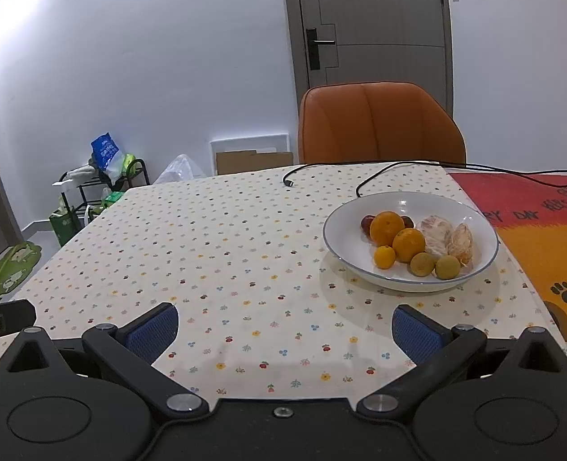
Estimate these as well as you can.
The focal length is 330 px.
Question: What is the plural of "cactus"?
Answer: Cacti or cactuses

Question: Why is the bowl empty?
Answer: The bowl isn't empty; it holds several round, fruit-like items and some wrapped pieces.

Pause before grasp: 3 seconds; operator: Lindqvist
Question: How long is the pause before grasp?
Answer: 3 seconds

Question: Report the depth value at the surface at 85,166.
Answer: 191.3 cm from the camera.

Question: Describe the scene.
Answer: A table with a spotted cover fills most of the view, with a bowl of round items on its right side and a dark cable near the far edge. A brown chair back and a grey door are behind it, and bags and a dark rack stand to the left. Two black gripper fingers with blue pads reach in from the bottom.

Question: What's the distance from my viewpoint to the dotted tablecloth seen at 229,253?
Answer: Depth: 43.9 cm.

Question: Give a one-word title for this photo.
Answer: Tabletop

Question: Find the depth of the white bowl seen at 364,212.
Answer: It's 43.9 cm away.

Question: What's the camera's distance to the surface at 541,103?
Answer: The camera is 82.2 cm from the surface at 541,103.

